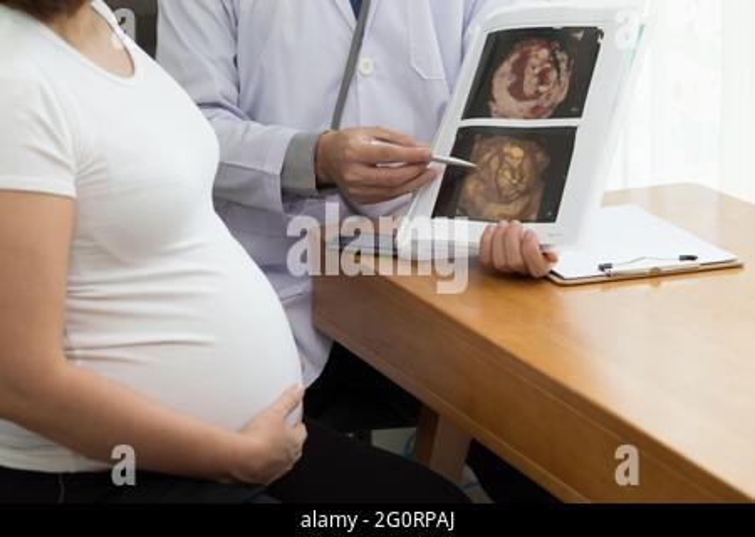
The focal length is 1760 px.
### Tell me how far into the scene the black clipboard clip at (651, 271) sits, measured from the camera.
Estimated at 82.0 inches.

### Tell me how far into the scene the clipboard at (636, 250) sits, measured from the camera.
Estimated at 84.0 inches.

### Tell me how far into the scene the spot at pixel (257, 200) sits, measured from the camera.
Estimated at 91.4 inches.

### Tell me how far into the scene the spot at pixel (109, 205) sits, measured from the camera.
Estimated at 68.9 inches.

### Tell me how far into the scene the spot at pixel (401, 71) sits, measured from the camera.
Estimated at 93.1 inches.

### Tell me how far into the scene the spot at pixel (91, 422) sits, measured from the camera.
Estimated at 68.4 inches.

